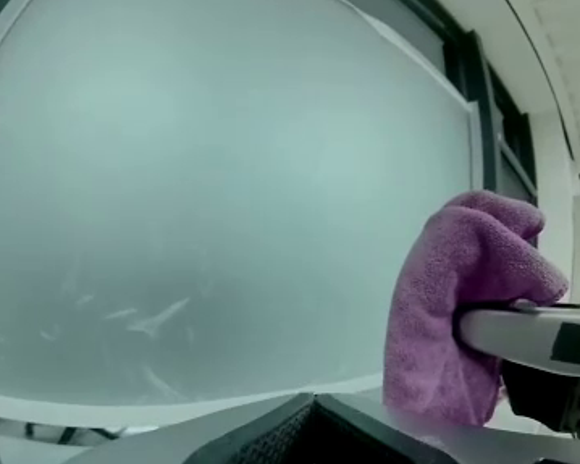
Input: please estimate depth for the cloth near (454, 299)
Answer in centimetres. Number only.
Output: 10.7
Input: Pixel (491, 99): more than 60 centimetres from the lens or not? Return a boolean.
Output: true
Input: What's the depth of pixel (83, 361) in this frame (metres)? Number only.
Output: 0.328
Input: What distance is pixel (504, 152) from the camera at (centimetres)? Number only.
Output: 99.0
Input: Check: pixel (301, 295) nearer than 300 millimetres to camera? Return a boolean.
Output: false
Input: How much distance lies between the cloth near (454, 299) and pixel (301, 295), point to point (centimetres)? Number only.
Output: 44.2
